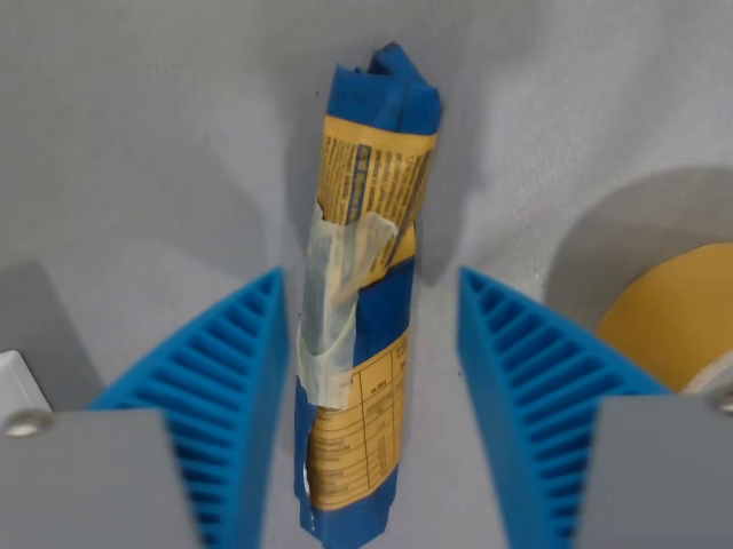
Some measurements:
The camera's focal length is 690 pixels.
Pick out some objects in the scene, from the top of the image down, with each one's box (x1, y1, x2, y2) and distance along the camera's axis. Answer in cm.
- blue and yellow wrapper: [294, 43, 441, 549]; 16.5 cm
- yellow tape roll: [597, 244, 733, 391]; 19.7 cm
- white plastic object: [0, 351, 52, 424]; 22.6 cm

